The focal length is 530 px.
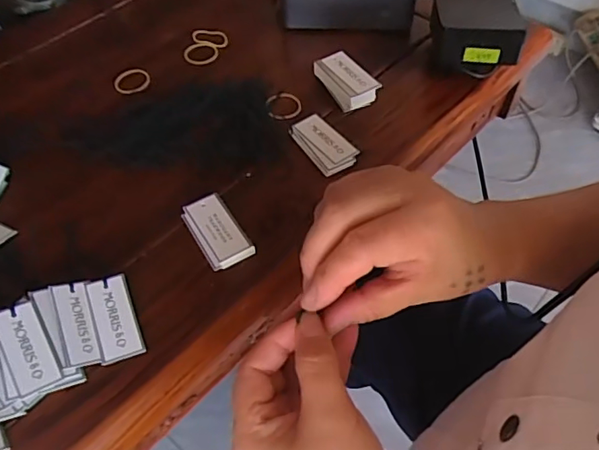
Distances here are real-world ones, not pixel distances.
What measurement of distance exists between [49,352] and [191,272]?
100mm

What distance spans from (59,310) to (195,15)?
34.8 centimetres

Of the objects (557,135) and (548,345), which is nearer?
(548,345)

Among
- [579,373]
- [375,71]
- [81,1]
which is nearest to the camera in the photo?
[579,373]

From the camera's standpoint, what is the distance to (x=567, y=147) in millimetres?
1465

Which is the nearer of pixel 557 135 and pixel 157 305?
pixel 157 305

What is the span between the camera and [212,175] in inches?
16.47

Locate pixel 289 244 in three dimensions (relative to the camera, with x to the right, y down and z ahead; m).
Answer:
(-0.007, 0.014, 0.378)

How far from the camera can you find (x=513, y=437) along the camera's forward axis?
0.743ft

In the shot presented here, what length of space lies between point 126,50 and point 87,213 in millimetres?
201

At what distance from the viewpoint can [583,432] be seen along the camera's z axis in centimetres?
19.7

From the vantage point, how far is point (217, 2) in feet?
1.87

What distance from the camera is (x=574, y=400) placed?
212 mm

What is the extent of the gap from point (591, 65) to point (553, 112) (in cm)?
16.2

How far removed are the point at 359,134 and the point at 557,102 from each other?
1.35 metres

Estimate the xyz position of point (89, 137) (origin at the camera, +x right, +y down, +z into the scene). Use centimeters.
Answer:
(-17.4, -7.2, 44.1)

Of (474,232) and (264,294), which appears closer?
(474,232)

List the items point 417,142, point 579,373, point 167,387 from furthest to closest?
point 417,142 → point 167,387 → point 579,373

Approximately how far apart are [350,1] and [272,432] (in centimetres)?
40.5

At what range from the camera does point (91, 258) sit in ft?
1.24

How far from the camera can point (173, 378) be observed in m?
0.33

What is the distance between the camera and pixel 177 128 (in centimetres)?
44.8

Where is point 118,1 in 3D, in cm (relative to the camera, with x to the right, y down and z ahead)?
(-20.1, -24.8, 59.2)
